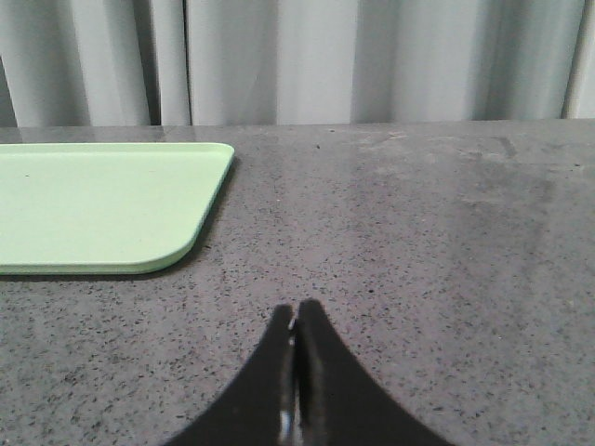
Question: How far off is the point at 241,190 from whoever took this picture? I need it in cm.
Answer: Depth: 43 cm.

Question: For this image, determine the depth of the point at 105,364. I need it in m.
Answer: 0.23 m from the camera.

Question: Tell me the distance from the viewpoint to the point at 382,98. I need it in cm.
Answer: Around 65 cm.

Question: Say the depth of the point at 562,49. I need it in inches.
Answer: It's roughly 24 in from the lens.

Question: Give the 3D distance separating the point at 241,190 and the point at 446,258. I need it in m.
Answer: Straight line: 0.20 m.

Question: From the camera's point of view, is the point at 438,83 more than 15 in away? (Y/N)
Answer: Y

